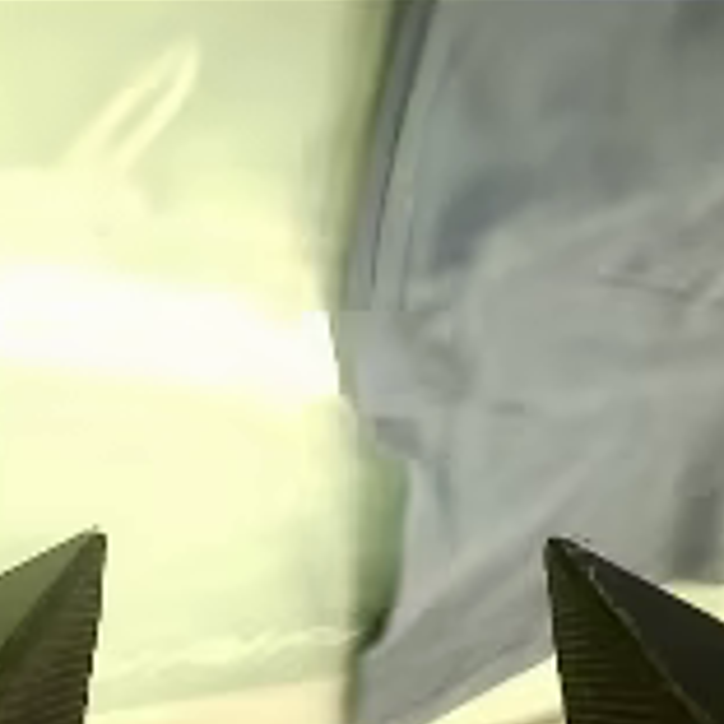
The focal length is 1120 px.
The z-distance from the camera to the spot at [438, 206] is 219 millimetres.
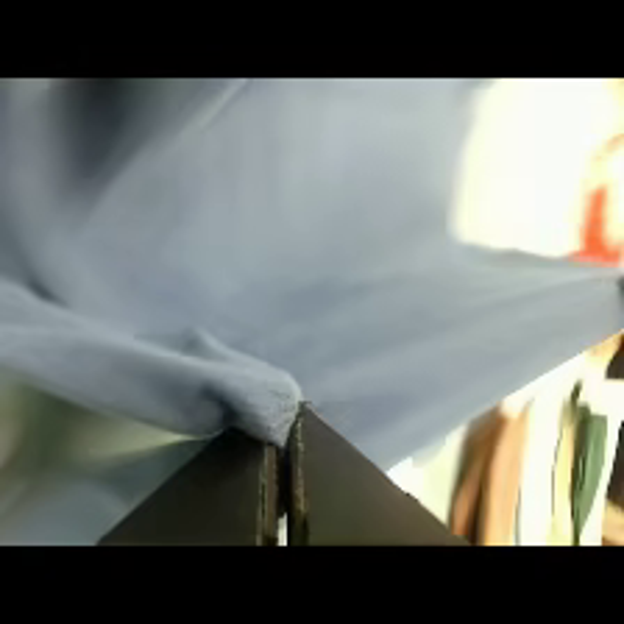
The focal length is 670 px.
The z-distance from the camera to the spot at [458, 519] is 800 millimetres.
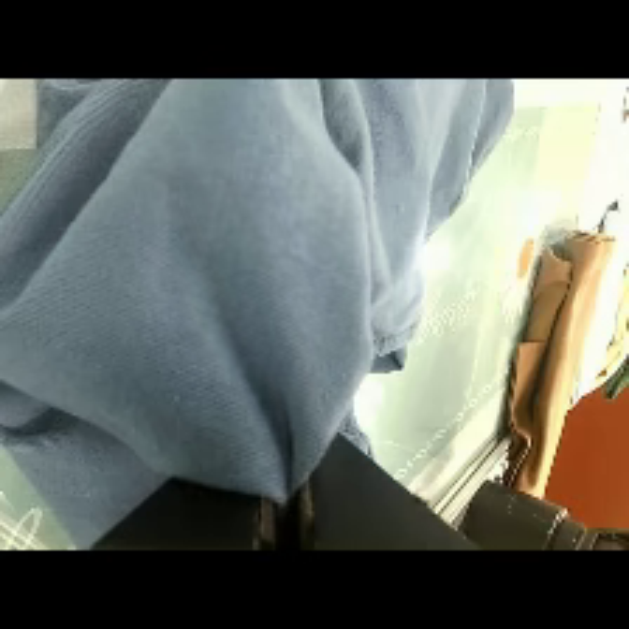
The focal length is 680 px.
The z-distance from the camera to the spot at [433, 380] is 495 millimetres.
